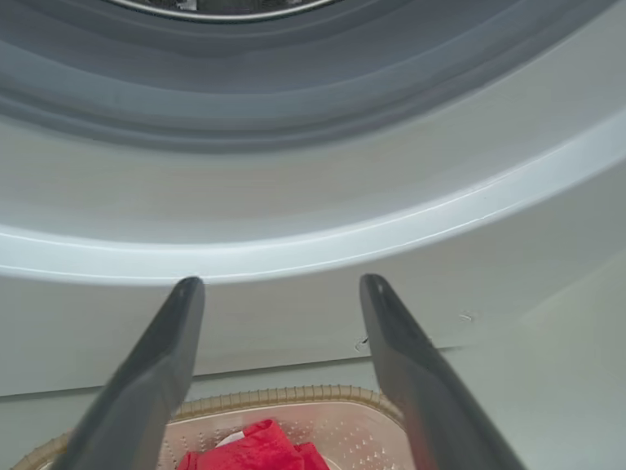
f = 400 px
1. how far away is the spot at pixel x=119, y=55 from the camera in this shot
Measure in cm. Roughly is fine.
About 12 cm
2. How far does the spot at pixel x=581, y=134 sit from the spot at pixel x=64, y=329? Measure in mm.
About 277 mm
